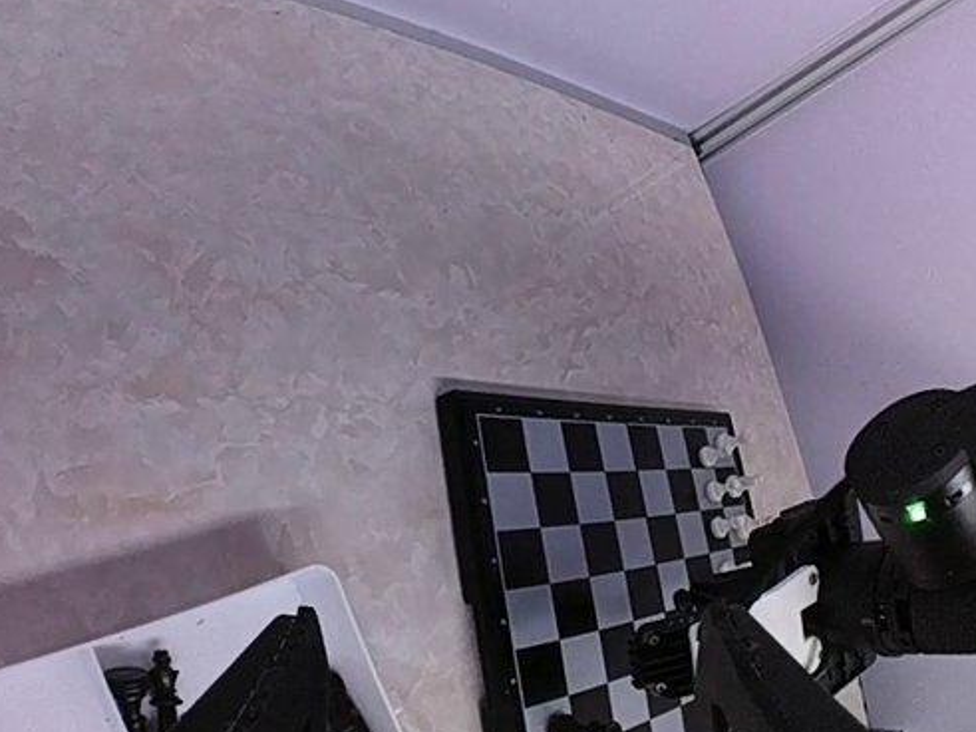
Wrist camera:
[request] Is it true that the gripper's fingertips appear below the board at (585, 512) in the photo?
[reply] yes
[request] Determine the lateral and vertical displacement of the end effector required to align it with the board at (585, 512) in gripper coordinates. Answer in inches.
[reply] right 1.9 inches, down 7.8 inches
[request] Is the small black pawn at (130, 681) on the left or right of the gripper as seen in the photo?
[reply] left
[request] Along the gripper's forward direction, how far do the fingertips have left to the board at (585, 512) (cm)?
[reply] 24.0 centimetres
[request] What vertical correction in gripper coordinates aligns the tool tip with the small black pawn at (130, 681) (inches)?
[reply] down 5.2 inches
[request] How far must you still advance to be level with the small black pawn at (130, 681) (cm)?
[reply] 6.4 centimetres
